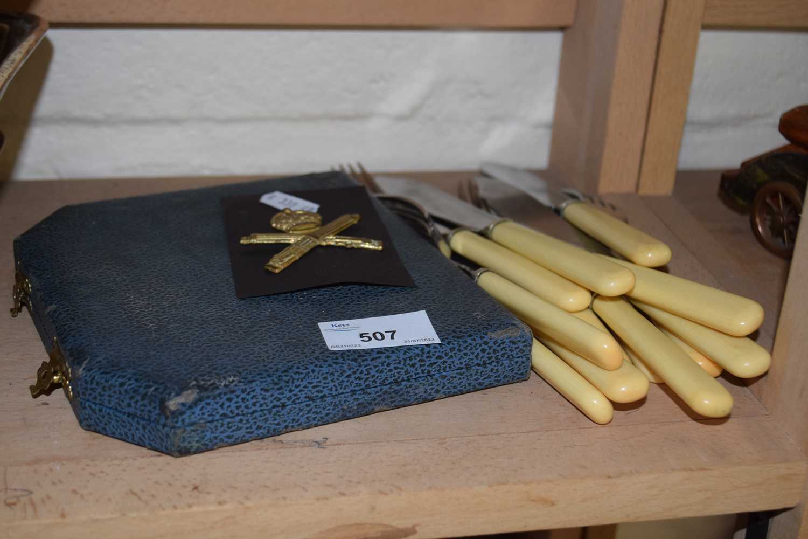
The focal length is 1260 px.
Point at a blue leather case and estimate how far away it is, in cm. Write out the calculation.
Pixel: (232, 346)
Opposite edges: (30, 302), (527, 359)
Apparent size = √((527 - 30)² + (359 - 302)²) = 500 px
Real size ≈ 22.1 cm
Depth = focal length × real size / apparent size = 1260 × 22.1 / 500 = 55.7 cm
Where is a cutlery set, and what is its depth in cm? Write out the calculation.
Pixel: (588, 292)
Opposite edges: (359, 166), (753, 377)
Apparent size = √((753 - 359)² + (377 - 166)²) = 447 px
Real size ≈ 20.4 cm
Depth = focal length × real size / apparent size = 1260 × 20.4 / 447 = 57.5 cm
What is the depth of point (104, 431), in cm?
52.7
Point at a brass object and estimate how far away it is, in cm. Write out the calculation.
Pixel: (308, 237)
Opposite edges: (238, 242), (381, 242)
Apparent size = 381 - 238 = 143 px
Real size ≈ 7.0 cm
Depth = focal length × real size / apparent size = 1260 × 7.0 / 143 = 61.7 cm
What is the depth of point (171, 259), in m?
0.61
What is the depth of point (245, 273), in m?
0.59
